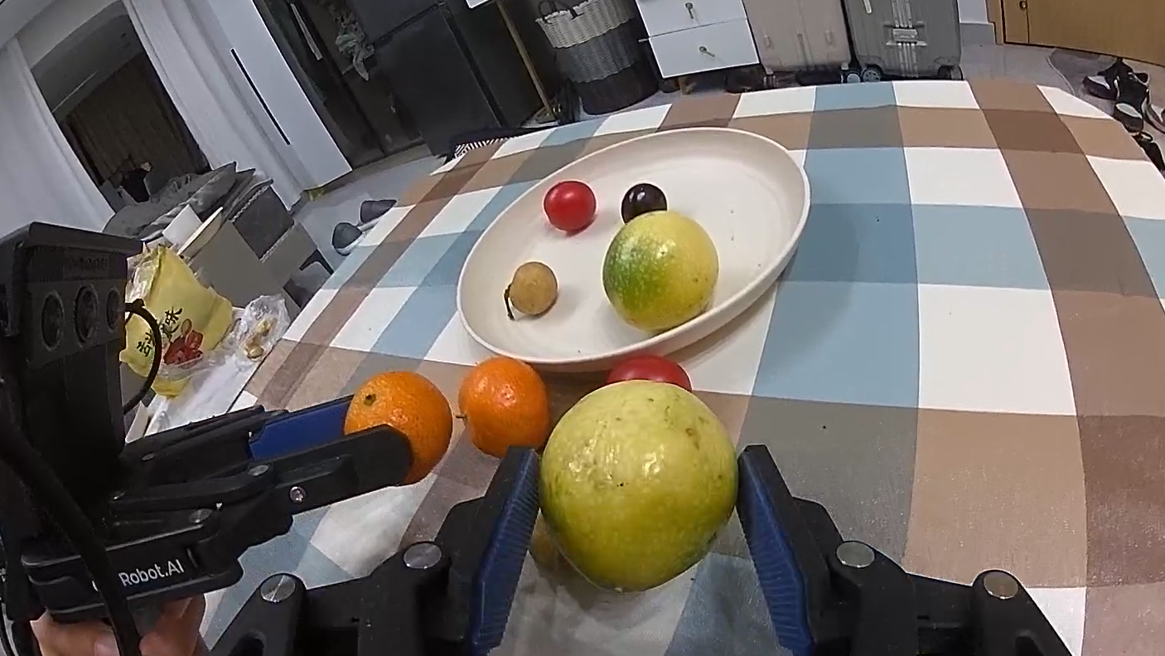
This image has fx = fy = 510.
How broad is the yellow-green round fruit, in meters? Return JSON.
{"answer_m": 0.046}

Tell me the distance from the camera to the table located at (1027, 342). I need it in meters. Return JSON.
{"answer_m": 0.159}

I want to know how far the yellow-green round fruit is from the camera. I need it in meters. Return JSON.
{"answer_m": 0.098}

